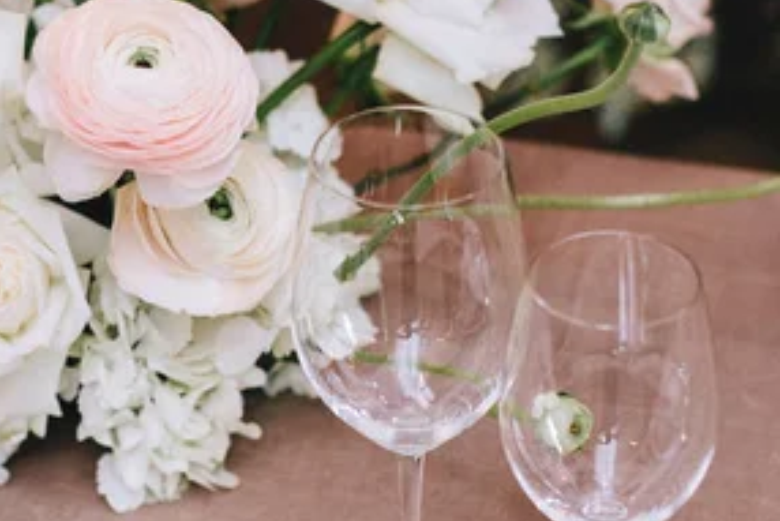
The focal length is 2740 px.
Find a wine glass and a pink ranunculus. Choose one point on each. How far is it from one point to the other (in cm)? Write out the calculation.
Wine glass: at (407, 369), depth ~ 92.5 cm
Pink ranunculus: at (140, 96), depth ~ 93.7 cm
Offset across the image ~ 13.0 cm
Depth offset = 93.7 - 92.5 = 1.2 cm
Distance = sqrt(offset across the image**2 + depth offset**2) = sqrt(13.0**2 + 1.2**2) = 13.1 cm
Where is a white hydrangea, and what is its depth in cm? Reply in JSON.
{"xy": [165, 396], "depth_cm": 102.7}
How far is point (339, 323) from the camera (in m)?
0.909
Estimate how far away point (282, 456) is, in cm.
106.1
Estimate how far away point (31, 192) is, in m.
1.003
